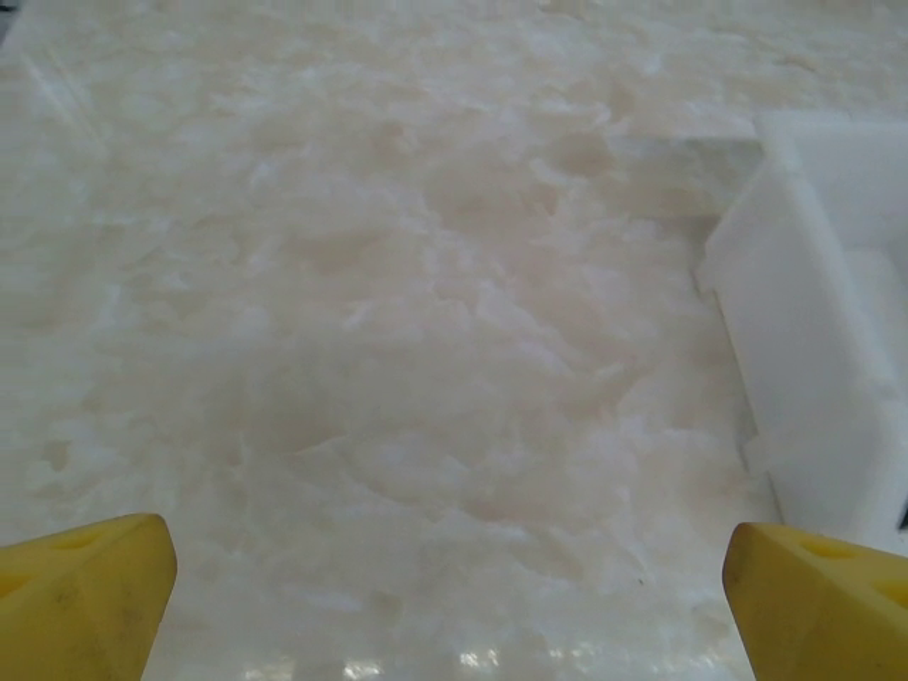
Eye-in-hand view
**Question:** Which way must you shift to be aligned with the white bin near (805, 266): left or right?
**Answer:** right

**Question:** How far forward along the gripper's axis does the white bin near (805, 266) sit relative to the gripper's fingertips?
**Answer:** around 0.122 meters

